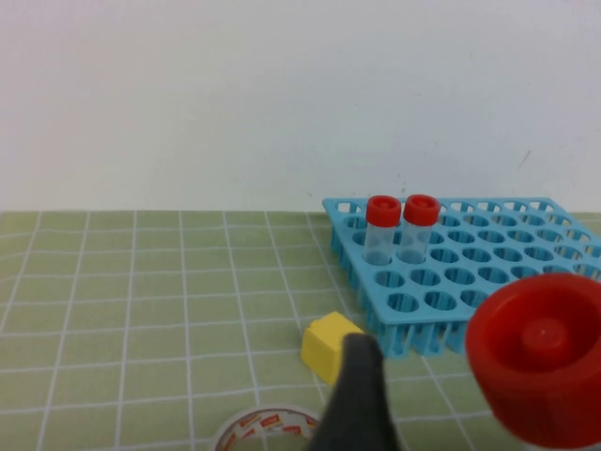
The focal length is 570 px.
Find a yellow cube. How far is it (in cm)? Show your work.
Pixel: (322, 337)
Edges: (312, 369), (342, 316)
Size in the image = sqrt((342 - 312)^2 + (369 - 316)^2) = 61 px
True size: about 4.9 cm
Distance from the camera = focal length * true size / size in the image = 570 * 4.9 / 61 = 45.8 cm
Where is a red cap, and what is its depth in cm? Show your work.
Pixel: (382, 213)
Edges: (366, 211), (400, 211)
Size in the image = 400 - 366 = 34 px
True size: about 3.0 cm
Distance from the camera = focal length * true size / size in the image = 570 * 3.0 / 34 = 50.3 cm
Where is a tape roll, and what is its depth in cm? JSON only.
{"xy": [272, 418], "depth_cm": 40.2}
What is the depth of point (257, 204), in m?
0.690
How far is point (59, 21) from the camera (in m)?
0.547
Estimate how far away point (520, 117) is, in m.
0.687
